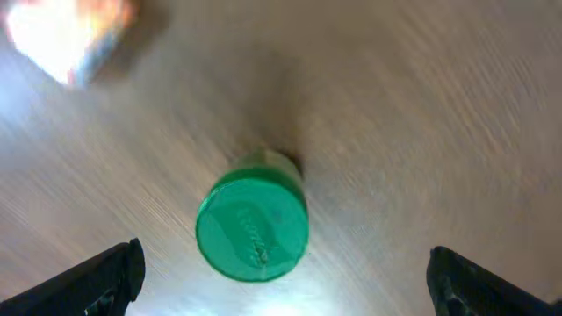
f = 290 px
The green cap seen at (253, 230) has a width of 6.1 centimeters.
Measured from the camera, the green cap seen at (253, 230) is 15.6 centimeters away.
